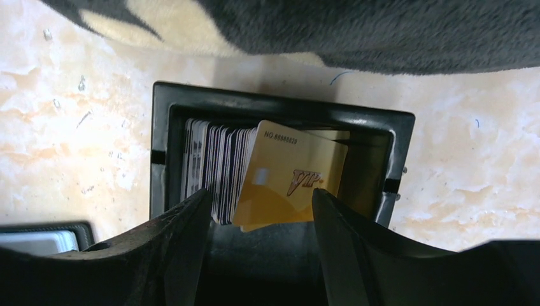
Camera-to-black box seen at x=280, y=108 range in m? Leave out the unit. 0.125
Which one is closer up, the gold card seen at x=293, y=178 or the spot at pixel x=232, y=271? gold card seen at x=293, y=178
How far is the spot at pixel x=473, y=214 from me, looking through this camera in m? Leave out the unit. 0.219
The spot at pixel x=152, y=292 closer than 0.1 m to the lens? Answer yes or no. yes
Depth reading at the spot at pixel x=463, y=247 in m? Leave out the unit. 0.226
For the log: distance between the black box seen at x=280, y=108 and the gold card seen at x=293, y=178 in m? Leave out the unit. 0.048
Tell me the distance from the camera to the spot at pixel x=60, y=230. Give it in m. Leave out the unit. 0.218
